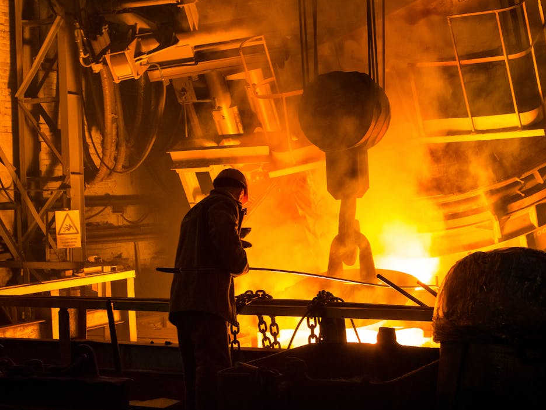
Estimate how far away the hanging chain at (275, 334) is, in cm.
384.0
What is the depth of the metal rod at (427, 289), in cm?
327.3
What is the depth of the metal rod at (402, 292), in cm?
325.8
